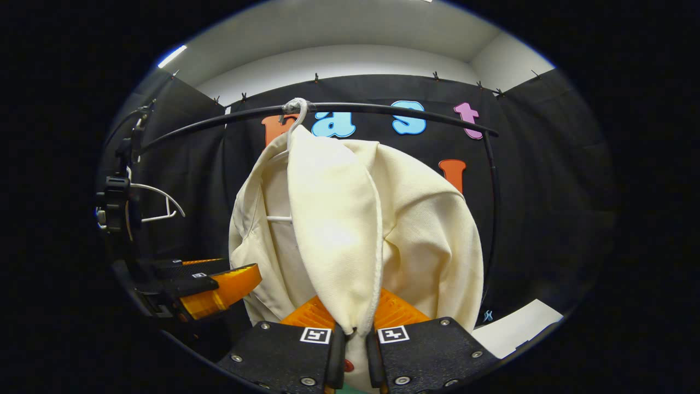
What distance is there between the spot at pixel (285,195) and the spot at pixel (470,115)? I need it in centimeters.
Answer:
118.4 cm
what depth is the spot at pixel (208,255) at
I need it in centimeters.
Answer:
71.8 cm
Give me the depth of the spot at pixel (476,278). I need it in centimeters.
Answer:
10.9 cm
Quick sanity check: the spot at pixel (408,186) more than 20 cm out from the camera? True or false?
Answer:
False
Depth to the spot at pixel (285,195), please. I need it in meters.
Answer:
0.246 m
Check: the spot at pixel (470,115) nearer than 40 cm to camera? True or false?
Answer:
False
